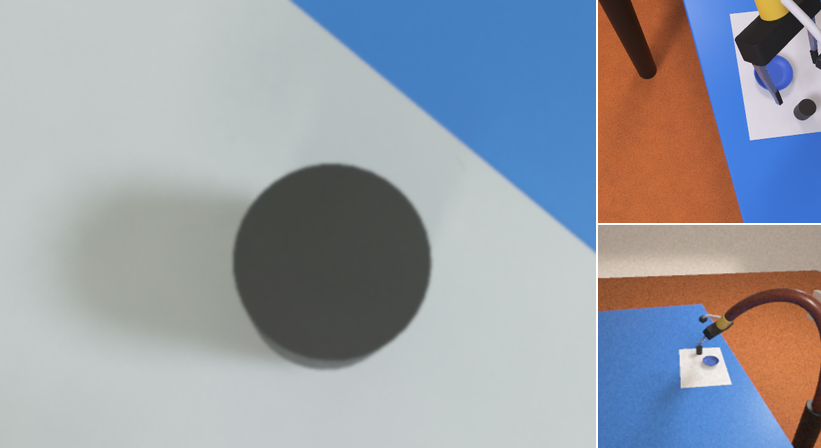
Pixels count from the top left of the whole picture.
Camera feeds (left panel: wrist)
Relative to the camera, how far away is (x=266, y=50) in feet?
0.744

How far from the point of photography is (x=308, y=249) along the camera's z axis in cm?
17.4

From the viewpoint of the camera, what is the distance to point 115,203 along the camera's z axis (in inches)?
8.63

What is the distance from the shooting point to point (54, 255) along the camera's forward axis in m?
0.217

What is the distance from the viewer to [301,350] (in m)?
0.171
